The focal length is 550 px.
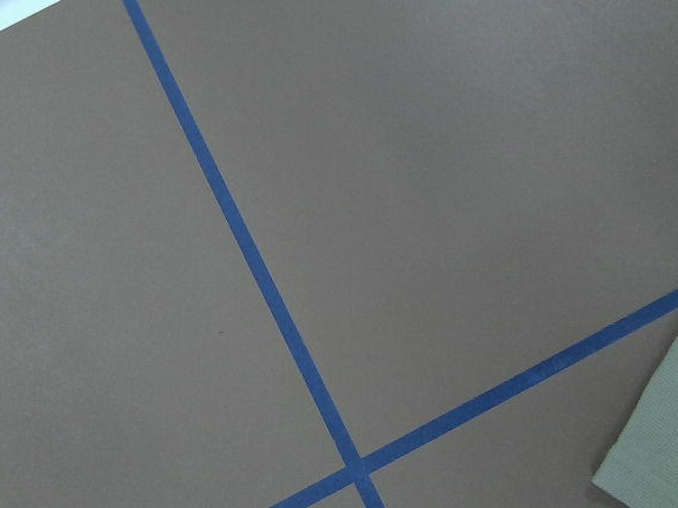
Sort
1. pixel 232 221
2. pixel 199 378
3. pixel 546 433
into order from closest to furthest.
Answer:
pixel 546 433
pixel 199 378
pixel 232 221

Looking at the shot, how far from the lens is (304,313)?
348 mm

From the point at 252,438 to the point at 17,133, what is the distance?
0.28 meters

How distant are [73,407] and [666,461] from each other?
35.9cm

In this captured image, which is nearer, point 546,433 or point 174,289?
point 546,433

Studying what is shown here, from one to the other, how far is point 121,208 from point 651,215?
0.35 m

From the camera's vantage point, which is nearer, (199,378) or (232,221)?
(199,378)

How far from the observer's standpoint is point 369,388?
0.33 meters

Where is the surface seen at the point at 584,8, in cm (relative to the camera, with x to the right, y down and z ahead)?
(17.0, -17.1, 37.9)

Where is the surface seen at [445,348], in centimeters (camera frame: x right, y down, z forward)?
(6.6, 5.8, 33.4)

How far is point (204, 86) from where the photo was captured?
0.39 metres

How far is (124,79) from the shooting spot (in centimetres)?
40.1

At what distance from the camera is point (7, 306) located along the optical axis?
369 mm

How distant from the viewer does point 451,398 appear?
32.7 centimetres

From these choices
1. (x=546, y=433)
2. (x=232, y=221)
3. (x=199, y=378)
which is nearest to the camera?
(x=546, y=433)

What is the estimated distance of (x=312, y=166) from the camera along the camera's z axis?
371mm

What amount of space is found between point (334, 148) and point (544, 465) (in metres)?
0.24

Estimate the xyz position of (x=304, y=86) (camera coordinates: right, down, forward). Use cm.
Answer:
(-2.4, -11.7, 38.6)

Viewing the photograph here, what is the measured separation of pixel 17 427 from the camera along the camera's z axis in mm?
349

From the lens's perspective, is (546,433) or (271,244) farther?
(271,244)

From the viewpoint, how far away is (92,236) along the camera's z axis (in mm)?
375

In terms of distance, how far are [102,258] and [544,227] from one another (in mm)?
290

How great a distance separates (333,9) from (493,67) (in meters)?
0.12
